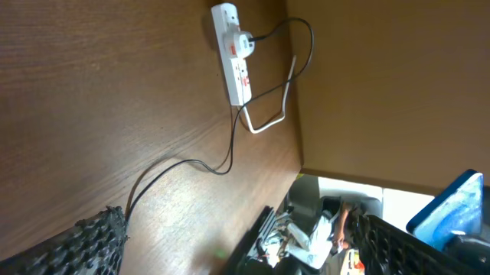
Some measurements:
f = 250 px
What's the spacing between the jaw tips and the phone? 9.0 inches
